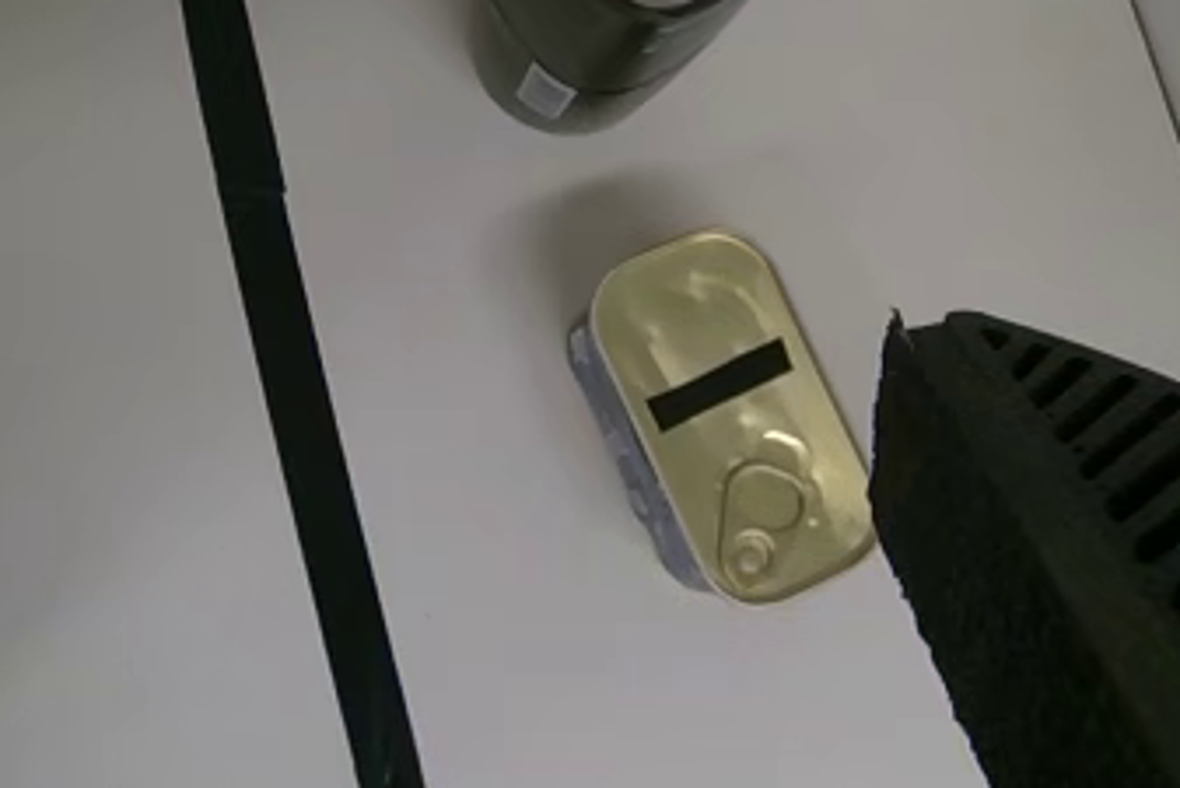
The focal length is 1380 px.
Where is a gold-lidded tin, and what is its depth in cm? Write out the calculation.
Pixel: (733, 418)
Opposite edges: (640, 257), (802, 591)
Span in pixels = sqrt((802 - 640)^2 + (591 - 257)^2) = 371 px
Real span ≈ 10.0 cm
Distance = focal length * real span / span in pixels = 1380 * 10.0 / 371 = 37.2 cm
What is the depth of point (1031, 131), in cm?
46.3
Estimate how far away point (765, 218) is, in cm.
44.0
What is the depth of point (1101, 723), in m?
0.075
